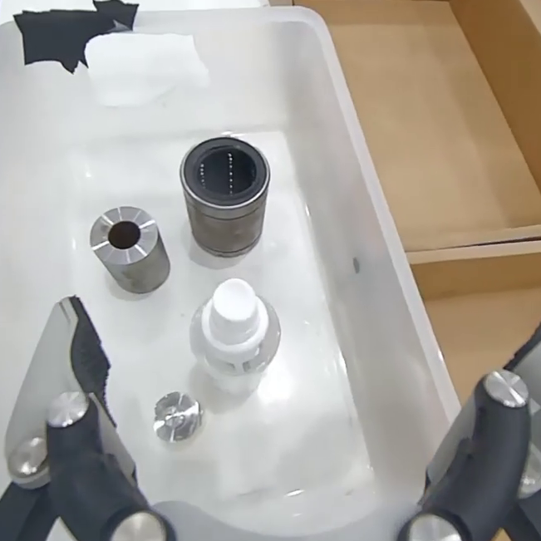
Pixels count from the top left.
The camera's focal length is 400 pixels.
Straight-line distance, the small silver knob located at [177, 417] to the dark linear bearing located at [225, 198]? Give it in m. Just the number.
0.119
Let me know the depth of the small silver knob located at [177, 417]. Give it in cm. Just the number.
20.2
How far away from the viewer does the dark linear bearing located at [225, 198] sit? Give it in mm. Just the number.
223
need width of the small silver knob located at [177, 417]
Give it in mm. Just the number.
23
